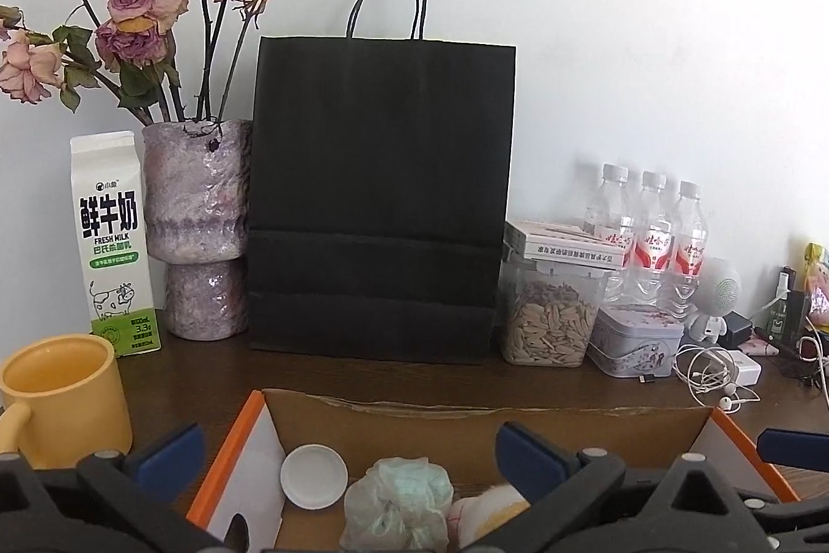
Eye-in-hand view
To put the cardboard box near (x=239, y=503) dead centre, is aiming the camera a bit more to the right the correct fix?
no

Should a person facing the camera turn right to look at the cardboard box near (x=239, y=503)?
yes

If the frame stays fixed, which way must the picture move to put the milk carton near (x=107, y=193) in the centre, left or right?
right

